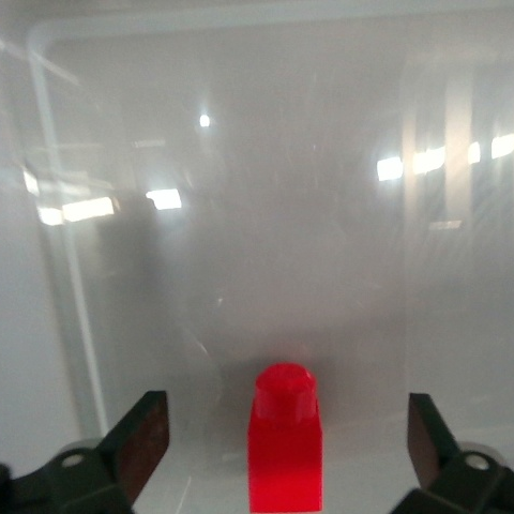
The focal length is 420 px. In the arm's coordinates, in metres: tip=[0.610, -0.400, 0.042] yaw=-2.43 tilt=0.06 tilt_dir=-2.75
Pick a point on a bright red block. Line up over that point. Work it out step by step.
Bright red block: pixel (285, 437)
Spot straight below the gripper: (287, 409)
Error right in the image ≈ -0.001 m
Error up in the image ≈ -0.011 m
Image right, in the arm's axes = (cos(yaw), sin(yaw)) = (cos(-2.43), sin(-2.43)) = (-0.757, -0.653)
Image up, in the arm's axes = (-sin(yaw), cos(yaw)) = (0.653, -0.757)
Move = error right × image right + error up × image up = -0.001 × (-0.757, -0.653) + (-0.011) × (0.653, -0.757) = (-0.006, 0.009) m
Goal = tip + move = (0.610, -0.400) + (-0.006, 0.009) = (0.604, -0.391) m
Distance to move = √((-0.006)² + 0.009²) = 0.011 m
Already lined up (within 0.02 m)? 0.011 < 0.02, so yes
